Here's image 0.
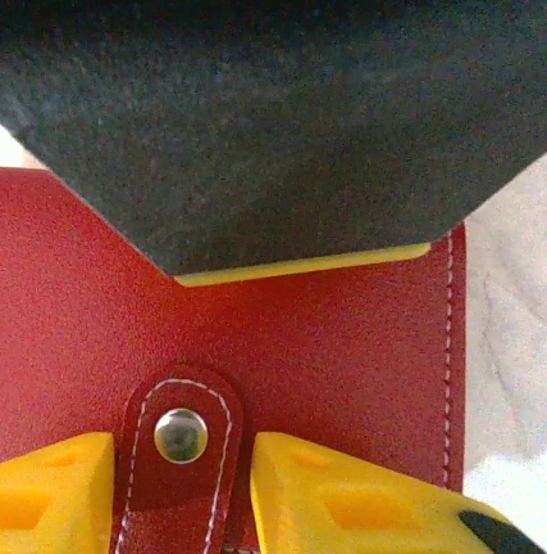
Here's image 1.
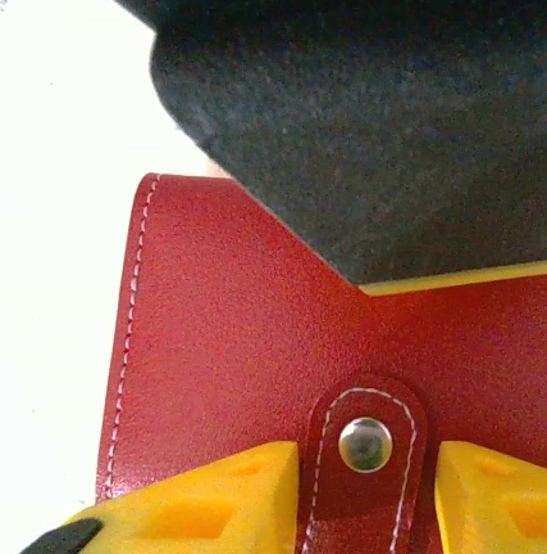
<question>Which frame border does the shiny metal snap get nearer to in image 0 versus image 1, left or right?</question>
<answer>left</answer>
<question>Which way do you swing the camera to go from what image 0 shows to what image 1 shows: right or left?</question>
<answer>left</answer>
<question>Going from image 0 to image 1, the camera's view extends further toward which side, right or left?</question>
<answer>left</answer>
